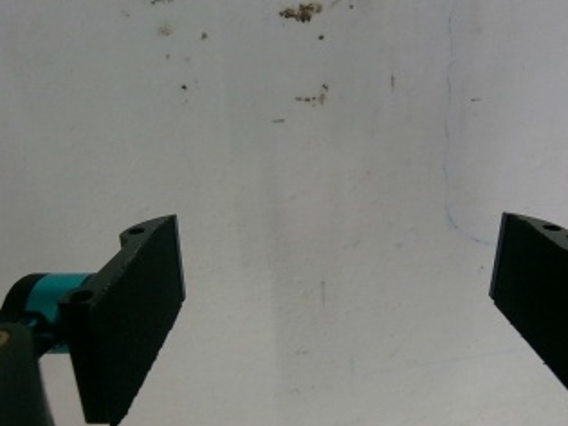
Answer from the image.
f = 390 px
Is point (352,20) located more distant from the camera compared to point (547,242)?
Yes.
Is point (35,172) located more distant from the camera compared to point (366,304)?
No.
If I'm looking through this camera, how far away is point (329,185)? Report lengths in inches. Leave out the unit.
7.1
